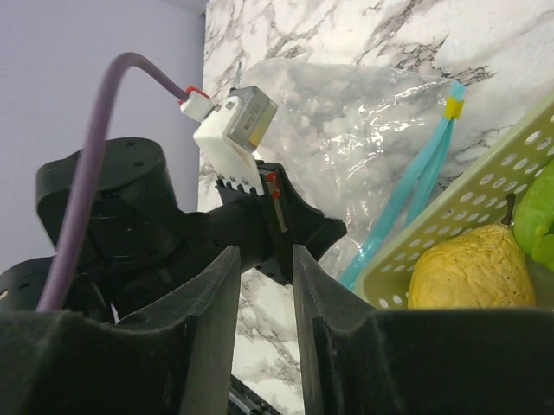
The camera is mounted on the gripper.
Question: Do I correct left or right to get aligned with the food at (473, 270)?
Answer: Right.

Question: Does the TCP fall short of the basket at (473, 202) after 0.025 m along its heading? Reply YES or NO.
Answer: YES.

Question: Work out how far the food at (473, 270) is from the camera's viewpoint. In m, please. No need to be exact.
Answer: 0.20 m.

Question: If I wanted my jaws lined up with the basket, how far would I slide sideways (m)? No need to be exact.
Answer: Right by 0.13 m.

